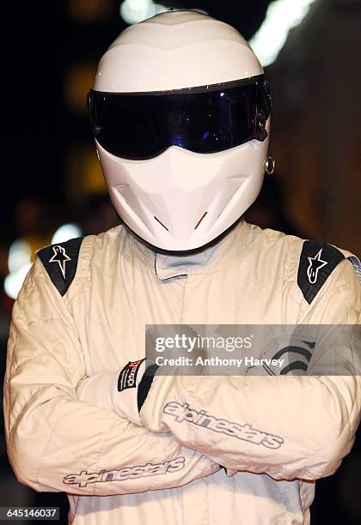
Tell me how far into the scene the embroidered logo near (222, 425) sits, measured from the camera. Report lengths in feet.
The depth is 6.5 feet.
I want to know how far the shoulder patch near (316, 267) is from the camera. Report lengths in feet.
About 6.9 feet.
Estimate how far from the lens the white helmet near (181, 129) is. Report lengths in feet.
Approximately 6.9 feet.
The tinted visor near (181, 117) — depth (feet)?
Close to 6.9 feet.
Report the depth value at the point at (196, 401). Report lengths in feet.
The depth is 6.5 feet.
Compute the depth of the point at (168, 35) in camera coordinates. Report lengths in feet.
Looks like 7.0 feet.
How far from the camera would you say the point at (203, 218) is (feet)?
The depth is 7.0 feet.
